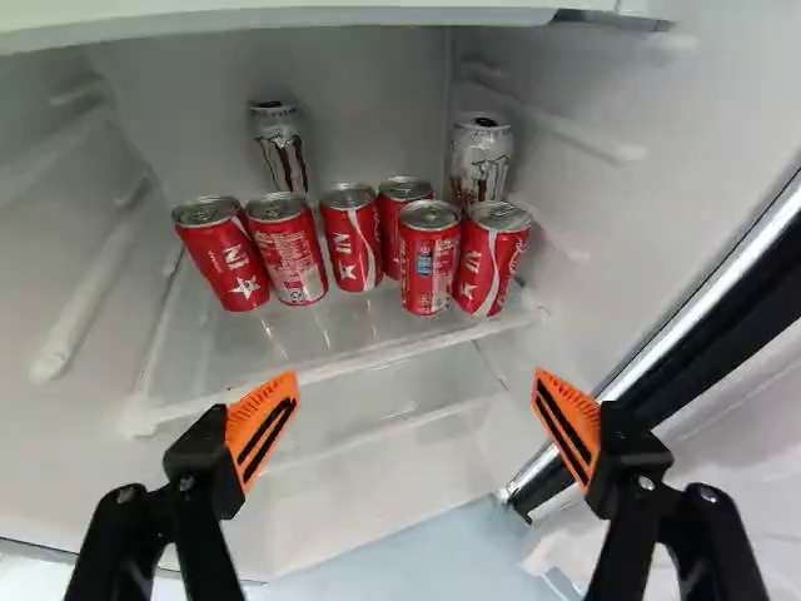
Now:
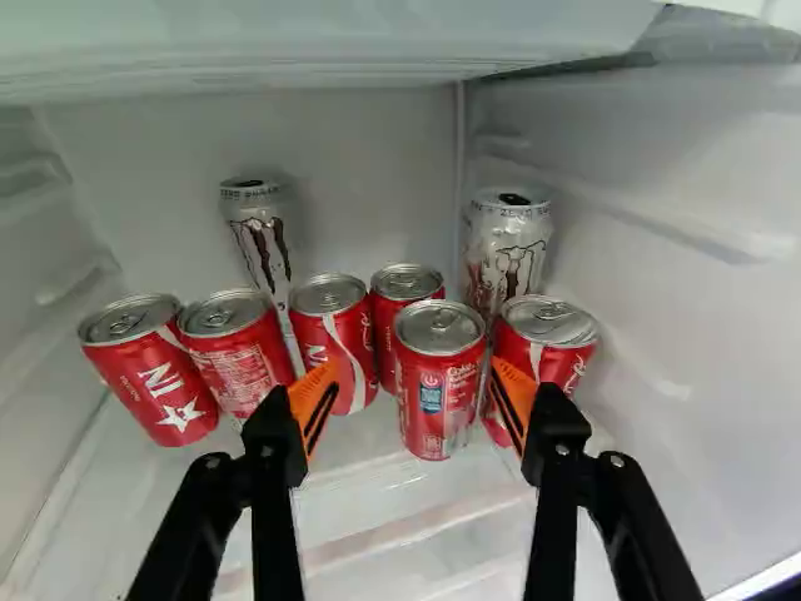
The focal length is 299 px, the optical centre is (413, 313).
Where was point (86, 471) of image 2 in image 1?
[172, 333]
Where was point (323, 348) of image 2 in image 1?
[347, 236]
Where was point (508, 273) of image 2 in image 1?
[480, 182]
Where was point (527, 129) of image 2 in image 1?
[501, 61]
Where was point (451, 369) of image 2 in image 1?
[438, 241]
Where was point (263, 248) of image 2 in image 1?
[286, 162]
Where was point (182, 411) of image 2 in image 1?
[247, 282]
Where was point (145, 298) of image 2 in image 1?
[211, 198]
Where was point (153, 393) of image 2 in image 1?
[230, 266]
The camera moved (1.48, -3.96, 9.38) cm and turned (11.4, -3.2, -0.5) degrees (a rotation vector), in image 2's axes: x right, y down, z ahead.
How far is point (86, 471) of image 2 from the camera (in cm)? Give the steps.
Match in image 1: (172, 333)
Lens distortion: too large to triangulate
Estimated depth ≈ 21.8 cm
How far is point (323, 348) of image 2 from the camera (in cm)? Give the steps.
Match in image 1: (347, 236)
Lens distortion: small
Without the rotation = (347, 236) rotated by (-11.4, 3.2, 0.5) degrees = (366, 297)
Parallax in y = 297 - 348 = -51 px
Pixels from centre = 297 - 313 = -16 px
Depth = (focal length × move down - pixels from centre × move ahead) / parallax = (299 × (-3.96) - (-16) × 9.38) / (-51) = (-1184.04 - (-150.08)) / (-51) = -1033.96 / (-51) = 20.3 cm
